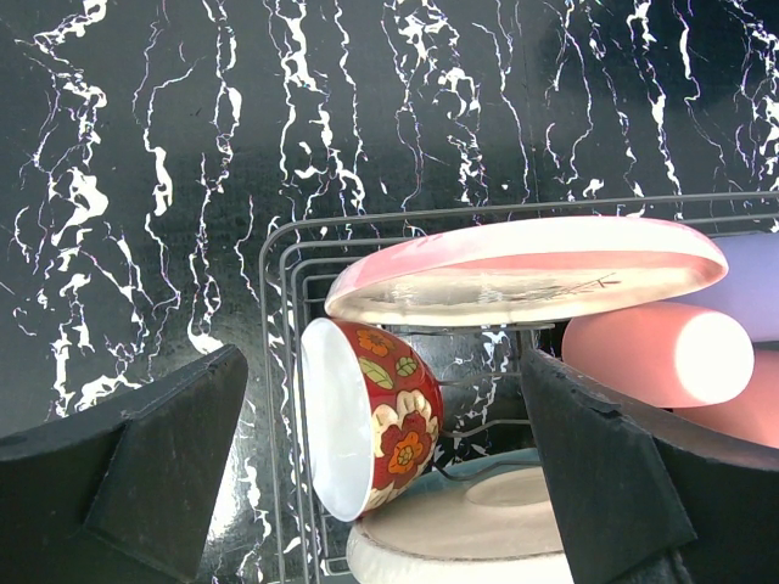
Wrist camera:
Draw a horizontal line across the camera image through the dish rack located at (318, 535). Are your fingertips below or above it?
Above
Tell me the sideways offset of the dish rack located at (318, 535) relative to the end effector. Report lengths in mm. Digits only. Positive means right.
-52
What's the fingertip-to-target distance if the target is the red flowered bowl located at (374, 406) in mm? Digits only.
87
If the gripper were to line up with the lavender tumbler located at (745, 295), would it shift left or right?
right
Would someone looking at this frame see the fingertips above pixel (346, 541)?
Yes
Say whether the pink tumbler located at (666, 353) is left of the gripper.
No
